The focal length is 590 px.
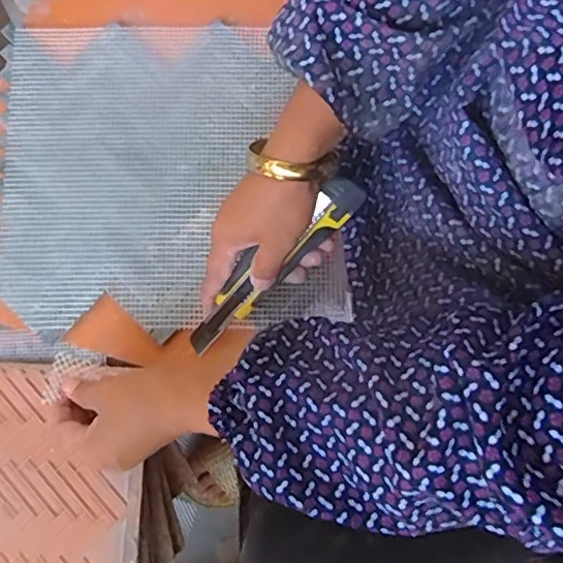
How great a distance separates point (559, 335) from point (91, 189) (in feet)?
1.237

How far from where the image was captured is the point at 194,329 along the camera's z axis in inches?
18.36

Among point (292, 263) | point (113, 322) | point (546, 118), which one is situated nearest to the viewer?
point (546, 118)

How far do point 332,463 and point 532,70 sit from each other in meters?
0.225

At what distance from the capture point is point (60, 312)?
0.472m

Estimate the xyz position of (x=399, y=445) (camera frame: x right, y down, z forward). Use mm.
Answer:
(56, 78, 283)

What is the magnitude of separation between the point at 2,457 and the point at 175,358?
0.244m

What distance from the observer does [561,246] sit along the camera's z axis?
330 mm

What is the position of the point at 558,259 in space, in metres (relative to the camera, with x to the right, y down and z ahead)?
(0.152, -0.012, 0.325)

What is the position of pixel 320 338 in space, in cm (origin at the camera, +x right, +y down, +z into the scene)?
(2.3, 3.3, 35.2)

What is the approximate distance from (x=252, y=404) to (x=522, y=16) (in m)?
0.236

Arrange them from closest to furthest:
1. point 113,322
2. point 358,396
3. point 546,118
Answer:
point 546,118, point 358,396, point 113,322

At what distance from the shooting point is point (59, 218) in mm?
486

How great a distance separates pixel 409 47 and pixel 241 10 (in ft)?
0.827

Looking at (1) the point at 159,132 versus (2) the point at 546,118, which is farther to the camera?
(1) the point at 159,132

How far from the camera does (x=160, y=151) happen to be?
49.7 cm

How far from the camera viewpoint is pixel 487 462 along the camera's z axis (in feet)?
0.811

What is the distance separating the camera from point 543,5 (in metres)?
0.244

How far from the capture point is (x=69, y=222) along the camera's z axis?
1.593 feet

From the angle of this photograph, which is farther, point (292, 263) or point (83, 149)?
point (83, 149)

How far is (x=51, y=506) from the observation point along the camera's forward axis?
571 millimetres

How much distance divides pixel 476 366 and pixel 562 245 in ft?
0.369

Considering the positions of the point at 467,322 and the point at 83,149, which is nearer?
the point at 467,322
